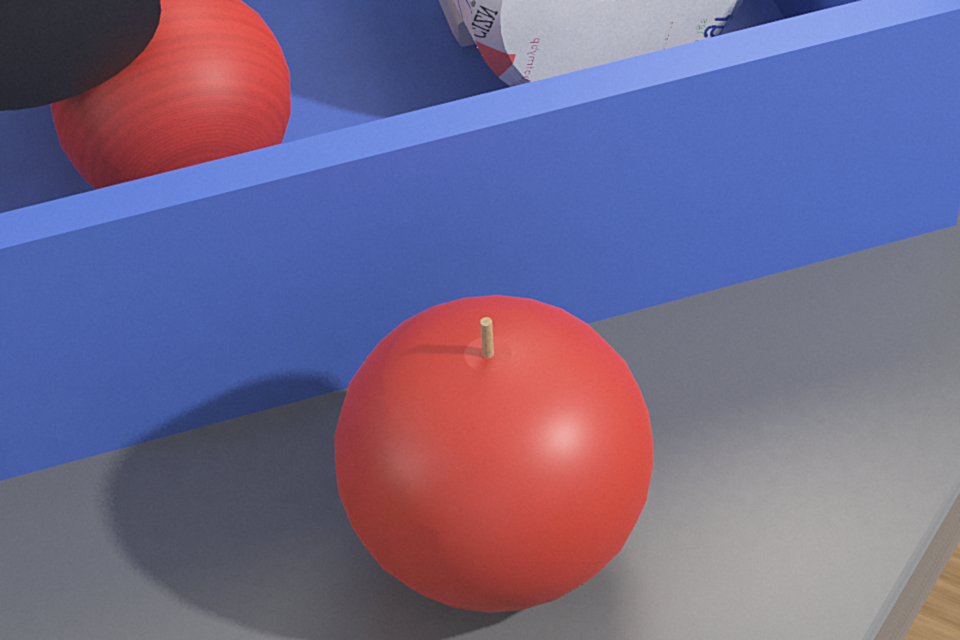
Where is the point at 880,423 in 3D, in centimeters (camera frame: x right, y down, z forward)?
(9.7, 2.5, 60.1)

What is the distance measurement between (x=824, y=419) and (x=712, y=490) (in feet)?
0.117

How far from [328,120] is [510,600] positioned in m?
0.187

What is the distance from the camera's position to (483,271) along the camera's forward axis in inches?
23.68

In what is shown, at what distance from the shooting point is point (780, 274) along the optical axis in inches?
25.05

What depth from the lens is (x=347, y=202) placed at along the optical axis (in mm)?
571

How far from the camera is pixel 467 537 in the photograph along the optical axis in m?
0.525

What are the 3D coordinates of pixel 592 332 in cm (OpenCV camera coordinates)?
(2.5, 0.3, 55.1)

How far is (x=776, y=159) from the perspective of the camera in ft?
1.989

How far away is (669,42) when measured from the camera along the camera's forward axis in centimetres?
65.2

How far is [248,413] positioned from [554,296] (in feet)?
0.266

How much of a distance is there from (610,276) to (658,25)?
2.91 inches

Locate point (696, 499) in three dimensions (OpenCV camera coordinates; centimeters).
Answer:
(5.1, 4.3, 58.7)

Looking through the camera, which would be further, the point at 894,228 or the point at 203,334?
the point at 894,228

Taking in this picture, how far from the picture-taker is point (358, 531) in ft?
1.796

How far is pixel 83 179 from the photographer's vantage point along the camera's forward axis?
66.7cm

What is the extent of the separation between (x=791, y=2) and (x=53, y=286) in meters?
0.239

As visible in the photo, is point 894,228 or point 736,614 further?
point 894,228

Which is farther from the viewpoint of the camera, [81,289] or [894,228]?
[894,228]

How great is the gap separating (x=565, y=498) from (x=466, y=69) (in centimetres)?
19.9

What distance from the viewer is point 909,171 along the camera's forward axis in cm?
62.5
